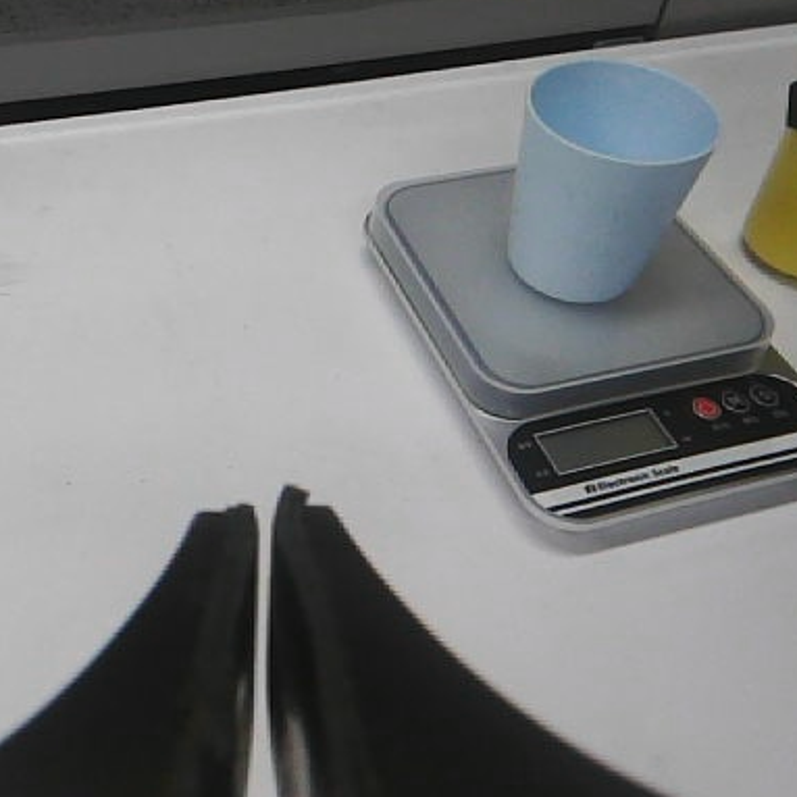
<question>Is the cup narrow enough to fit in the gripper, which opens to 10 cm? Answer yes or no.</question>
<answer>Yes</answer>
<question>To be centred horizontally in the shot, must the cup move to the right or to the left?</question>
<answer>Left</answer>
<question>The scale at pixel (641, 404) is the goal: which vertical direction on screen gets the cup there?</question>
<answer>Down</answer>
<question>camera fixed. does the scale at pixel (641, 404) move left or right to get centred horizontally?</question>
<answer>Left</answer>
